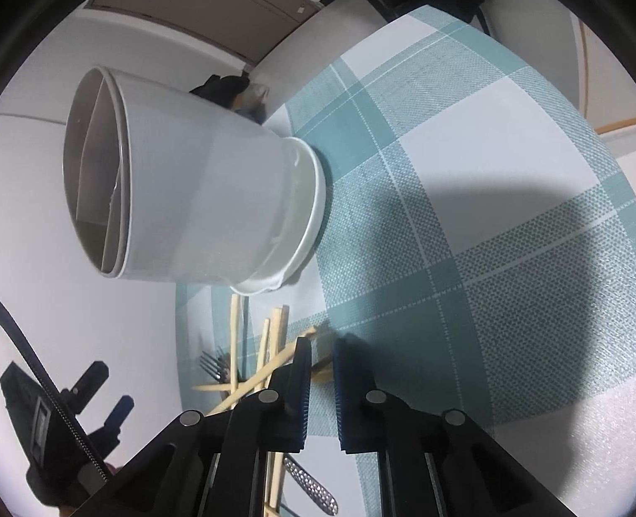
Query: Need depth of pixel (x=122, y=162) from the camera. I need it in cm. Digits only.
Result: 6.9
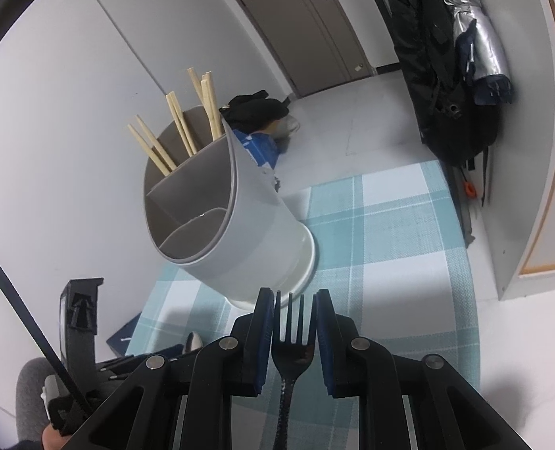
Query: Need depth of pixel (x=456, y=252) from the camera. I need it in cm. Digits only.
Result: 16.2
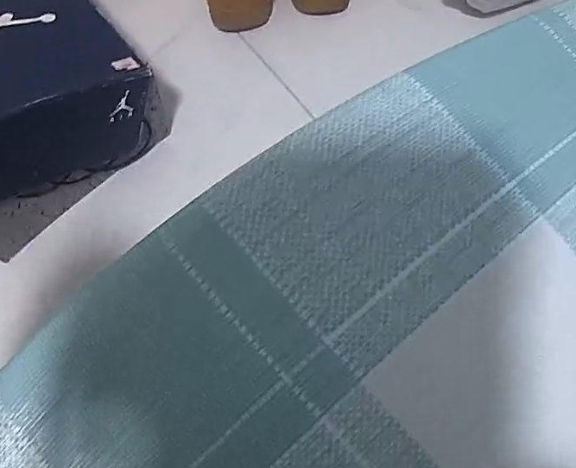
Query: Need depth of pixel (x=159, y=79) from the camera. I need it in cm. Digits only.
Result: 67.0
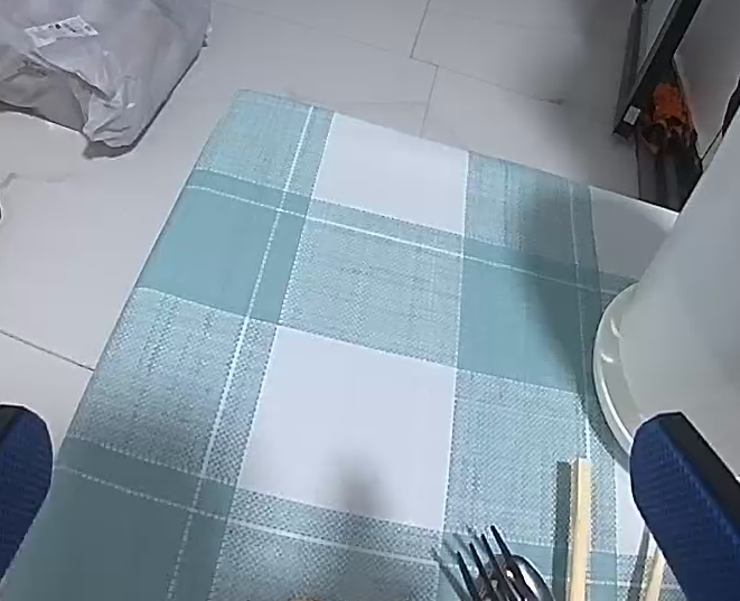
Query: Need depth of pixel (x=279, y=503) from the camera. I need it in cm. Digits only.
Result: 23.2
